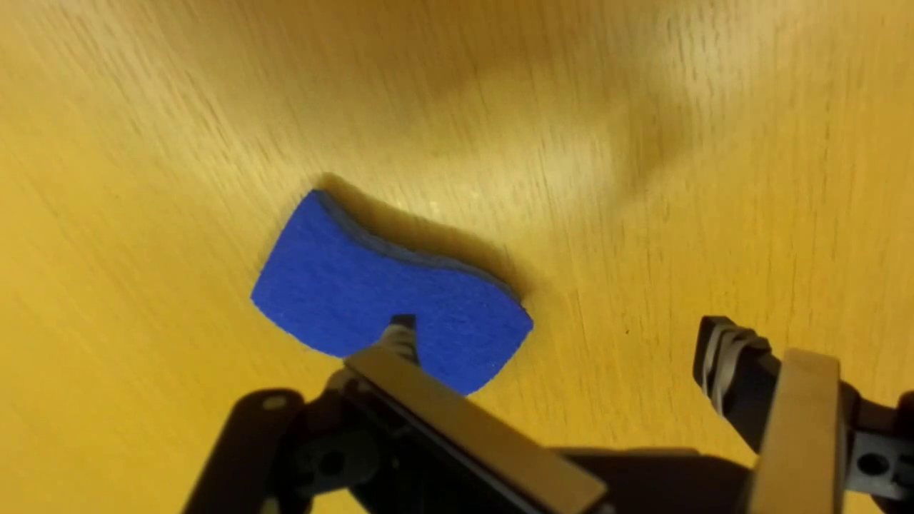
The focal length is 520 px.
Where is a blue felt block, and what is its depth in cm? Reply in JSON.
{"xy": [340, 279], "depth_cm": 21.8}
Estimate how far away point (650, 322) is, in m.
0.237
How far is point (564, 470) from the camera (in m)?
0.078
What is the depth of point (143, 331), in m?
0.273
